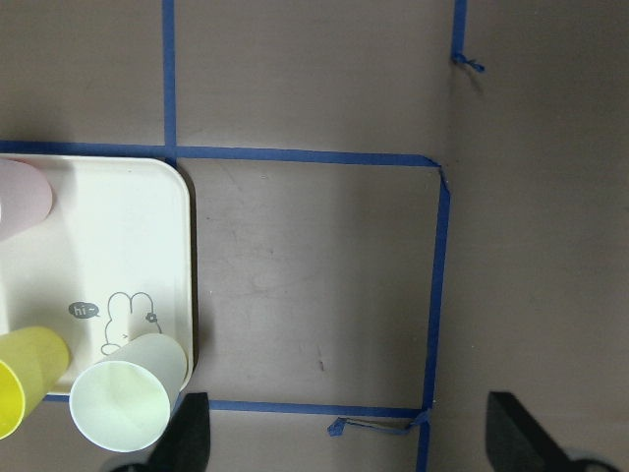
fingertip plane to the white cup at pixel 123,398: 228 mm.
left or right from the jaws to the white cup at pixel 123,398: Left.
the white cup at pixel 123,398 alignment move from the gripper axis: Left by 184 mm, then down by 111 mm.
